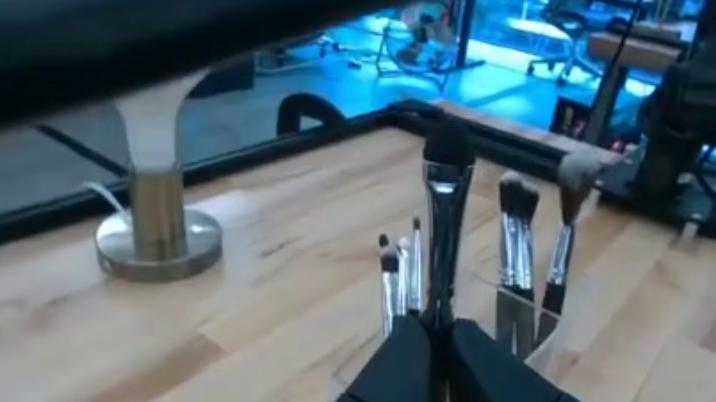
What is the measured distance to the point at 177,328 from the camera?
40.0 cm

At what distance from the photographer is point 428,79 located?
4.444m

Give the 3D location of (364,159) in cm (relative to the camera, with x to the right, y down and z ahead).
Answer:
(0.9, -5.0, 71.7)

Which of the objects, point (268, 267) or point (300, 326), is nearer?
point (300, 326)

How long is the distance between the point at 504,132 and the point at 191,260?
50.2 centimetres

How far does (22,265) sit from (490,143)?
0.555m

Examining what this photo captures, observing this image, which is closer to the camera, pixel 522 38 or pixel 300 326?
pixel 300 326

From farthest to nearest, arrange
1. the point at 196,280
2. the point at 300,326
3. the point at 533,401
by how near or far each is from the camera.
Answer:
the point at 196,280
the point at 300,326
the point at 533,401

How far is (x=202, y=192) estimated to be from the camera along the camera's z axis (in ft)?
1.948

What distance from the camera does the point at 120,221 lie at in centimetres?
48.5

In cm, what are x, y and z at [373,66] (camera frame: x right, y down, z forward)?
(12.5, -103.1, 456.8)

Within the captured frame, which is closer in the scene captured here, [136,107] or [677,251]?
[136,107]

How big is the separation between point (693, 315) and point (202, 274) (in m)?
0.409

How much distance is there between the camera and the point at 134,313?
1.346 ft

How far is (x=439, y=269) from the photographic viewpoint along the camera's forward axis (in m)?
0.103

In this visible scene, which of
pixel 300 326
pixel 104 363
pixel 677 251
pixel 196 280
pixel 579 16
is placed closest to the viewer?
pixel 104 363

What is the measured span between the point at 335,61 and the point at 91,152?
2293 millimetres

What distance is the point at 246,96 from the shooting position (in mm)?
3734

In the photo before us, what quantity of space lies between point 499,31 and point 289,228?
173.41 inches

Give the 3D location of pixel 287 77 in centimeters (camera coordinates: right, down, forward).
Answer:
(-49.7, -87.8, 425.7)

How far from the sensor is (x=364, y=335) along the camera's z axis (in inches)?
16.12

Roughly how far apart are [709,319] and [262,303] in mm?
369

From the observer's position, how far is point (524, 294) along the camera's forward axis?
35.7 centimetres
